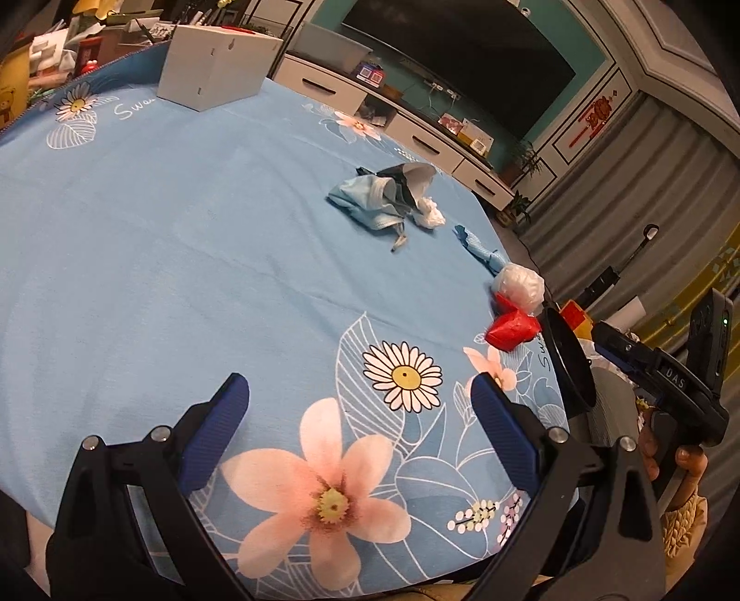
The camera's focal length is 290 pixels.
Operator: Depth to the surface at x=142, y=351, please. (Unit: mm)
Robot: 115 mm
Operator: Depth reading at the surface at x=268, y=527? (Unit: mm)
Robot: 98 mm
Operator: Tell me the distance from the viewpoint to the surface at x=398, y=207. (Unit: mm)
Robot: 286 mm
